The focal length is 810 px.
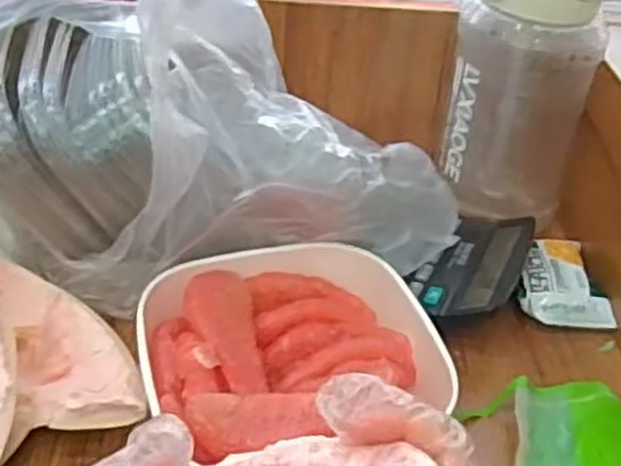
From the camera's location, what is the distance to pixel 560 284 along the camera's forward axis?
575 mm

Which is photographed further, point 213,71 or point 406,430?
point 213,71

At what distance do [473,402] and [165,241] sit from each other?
21.6 cm

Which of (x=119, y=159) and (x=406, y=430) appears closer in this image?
(x=406, y=430)

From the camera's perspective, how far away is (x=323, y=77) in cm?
66.2

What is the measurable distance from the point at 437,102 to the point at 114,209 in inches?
12.07

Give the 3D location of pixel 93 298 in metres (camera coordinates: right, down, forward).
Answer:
(-0.140, 0.041, 0.538)

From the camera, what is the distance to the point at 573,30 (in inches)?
21.59

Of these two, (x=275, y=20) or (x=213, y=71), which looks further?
(x=275, y=20)

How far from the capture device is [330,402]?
30.0 cm

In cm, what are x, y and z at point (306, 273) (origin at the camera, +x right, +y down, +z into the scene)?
(-0.3, 2.6, 54.0)

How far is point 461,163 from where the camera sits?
62.5 centimetres

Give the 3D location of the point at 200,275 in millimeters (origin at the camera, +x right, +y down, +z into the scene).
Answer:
(-67, 25, 509)

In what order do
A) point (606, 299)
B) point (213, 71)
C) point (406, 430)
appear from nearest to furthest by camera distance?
point (406, 430), point (213, 71), point (606, 299)

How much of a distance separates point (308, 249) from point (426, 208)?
0.089 meters

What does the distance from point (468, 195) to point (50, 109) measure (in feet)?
1.037

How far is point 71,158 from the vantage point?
498 mm

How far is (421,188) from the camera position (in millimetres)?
552

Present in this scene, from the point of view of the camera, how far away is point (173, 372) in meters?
0.457

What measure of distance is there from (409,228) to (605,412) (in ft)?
0.539

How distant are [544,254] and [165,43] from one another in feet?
1.068

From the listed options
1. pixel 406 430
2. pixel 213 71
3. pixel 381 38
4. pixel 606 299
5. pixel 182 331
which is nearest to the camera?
pixel 406 430

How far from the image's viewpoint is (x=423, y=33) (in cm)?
65.4
